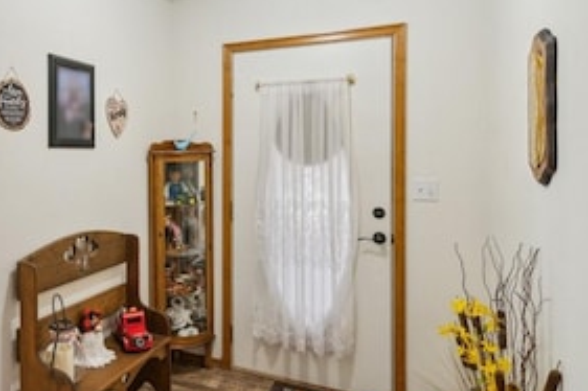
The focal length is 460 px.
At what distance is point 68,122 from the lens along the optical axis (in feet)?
6.68

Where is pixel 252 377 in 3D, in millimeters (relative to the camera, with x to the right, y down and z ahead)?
(-334, 1160, 3079)

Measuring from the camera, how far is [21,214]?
176 centimetres

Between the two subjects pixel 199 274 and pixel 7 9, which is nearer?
pixel 7 9

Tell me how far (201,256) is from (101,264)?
2.96 feet

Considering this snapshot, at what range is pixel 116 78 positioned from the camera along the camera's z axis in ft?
8.01

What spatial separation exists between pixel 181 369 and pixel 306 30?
236cm

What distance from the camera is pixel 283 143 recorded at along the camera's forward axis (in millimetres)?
2974

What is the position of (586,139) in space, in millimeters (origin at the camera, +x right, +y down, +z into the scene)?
(637, -145, 1334)

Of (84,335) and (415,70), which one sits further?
(415,70)

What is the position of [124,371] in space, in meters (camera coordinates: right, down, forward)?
(-0.81, 0.82, 2.06)

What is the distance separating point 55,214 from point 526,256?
75.2 inches

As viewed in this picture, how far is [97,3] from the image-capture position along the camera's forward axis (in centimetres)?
223

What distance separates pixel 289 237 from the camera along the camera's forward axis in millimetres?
2993

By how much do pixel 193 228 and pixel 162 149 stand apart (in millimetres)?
592

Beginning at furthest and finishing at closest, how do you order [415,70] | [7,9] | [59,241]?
[415,70]
[59,241]
[7,9]

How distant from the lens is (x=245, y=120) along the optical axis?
3025 millimetres

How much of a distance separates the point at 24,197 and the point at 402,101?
7.00 feet

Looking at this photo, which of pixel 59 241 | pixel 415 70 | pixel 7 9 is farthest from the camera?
pixel 415 70

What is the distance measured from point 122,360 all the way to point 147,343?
18cm

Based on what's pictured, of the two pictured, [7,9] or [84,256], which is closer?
[7,9]

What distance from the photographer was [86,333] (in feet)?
6.78

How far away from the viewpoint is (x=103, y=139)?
2.37 meters
